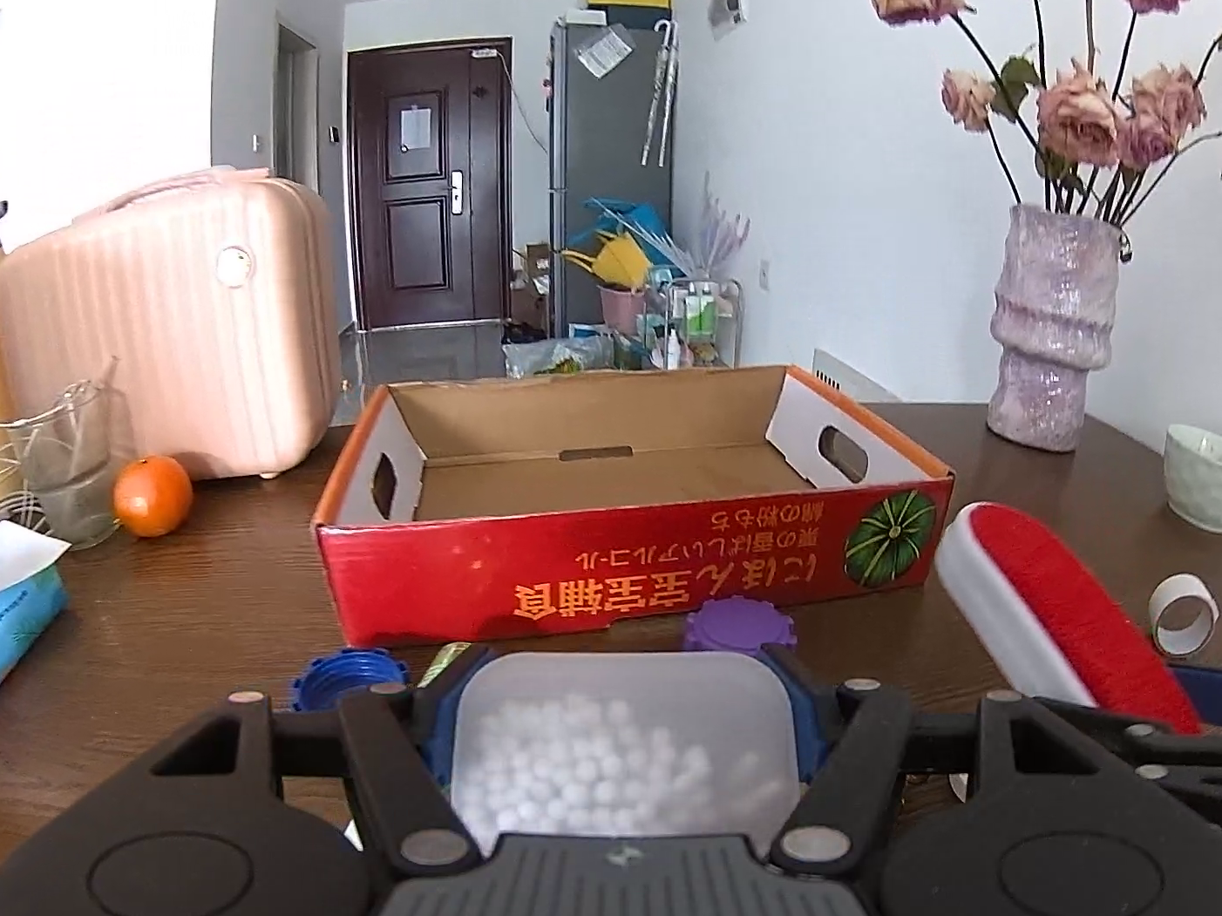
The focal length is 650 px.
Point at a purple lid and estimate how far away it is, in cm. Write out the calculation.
Location: (725, 626)
Endpoints: (686, 621), (793, 629)
Size in pixels = sqrt((793 - 686)^2 + (629 - 621)^2) = 107 px
Actual size ≈ 5.1 cm
Distance = focal length * actual size / size in pixels = 650 * 5.1 / 107 = 31.0 cm
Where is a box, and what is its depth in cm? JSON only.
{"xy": [570, 535], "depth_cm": 28.5}
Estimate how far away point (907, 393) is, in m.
1.179
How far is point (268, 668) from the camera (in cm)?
27.8
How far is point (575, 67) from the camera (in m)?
2.453
